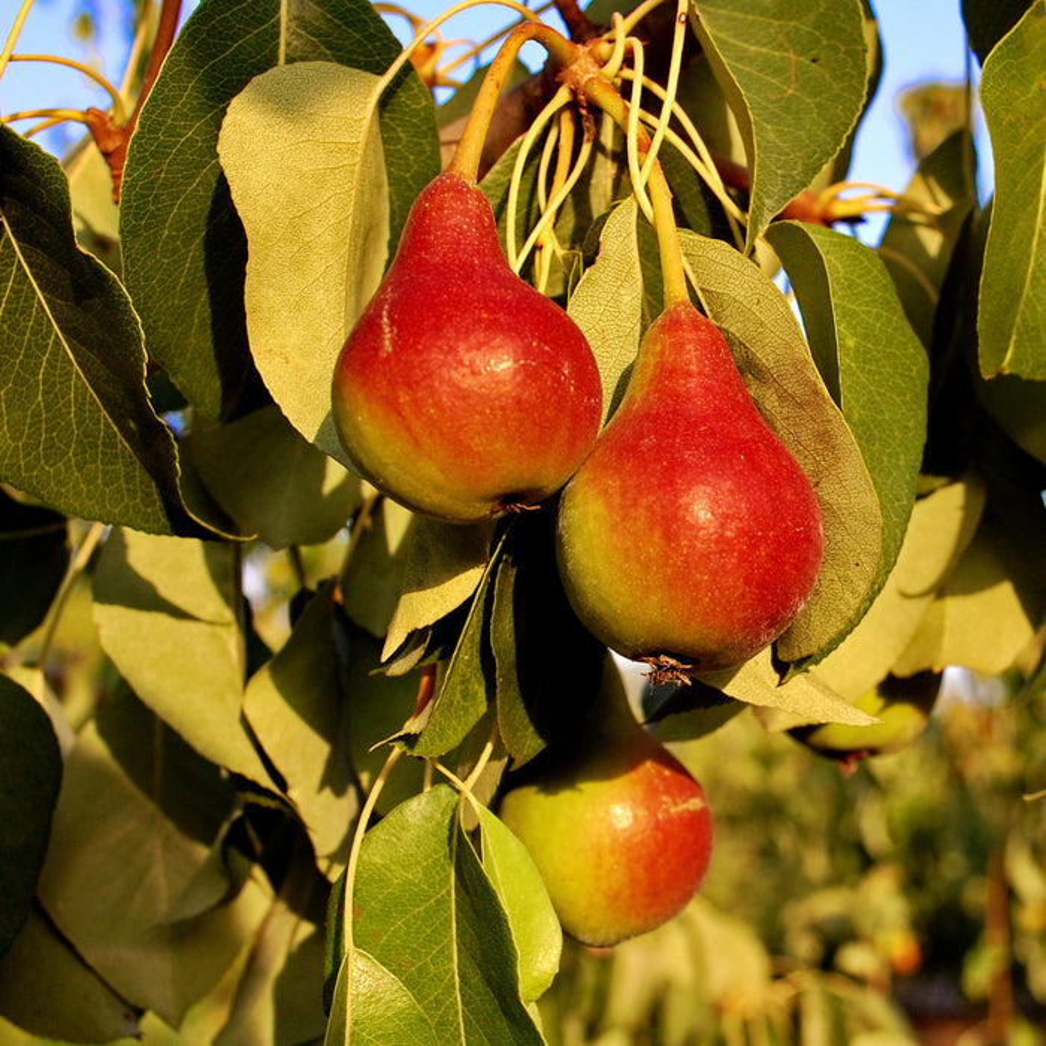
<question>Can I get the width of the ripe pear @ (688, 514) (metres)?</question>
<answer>Maybe 0.06 m.</answer>
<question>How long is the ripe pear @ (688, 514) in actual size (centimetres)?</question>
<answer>8 cm, roughly.</answer>
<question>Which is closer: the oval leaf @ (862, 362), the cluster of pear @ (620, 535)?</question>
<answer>The cluster of pear, by the look of it.</answer>
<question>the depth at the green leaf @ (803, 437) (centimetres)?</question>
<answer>Somewhere near 43 cm.</answer>
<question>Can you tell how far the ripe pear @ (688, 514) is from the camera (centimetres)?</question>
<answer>Close to 39 cm.</answer>
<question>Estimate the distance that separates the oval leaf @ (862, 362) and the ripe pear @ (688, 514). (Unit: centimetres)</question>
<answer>Around 11 cm, point to point.</answer>
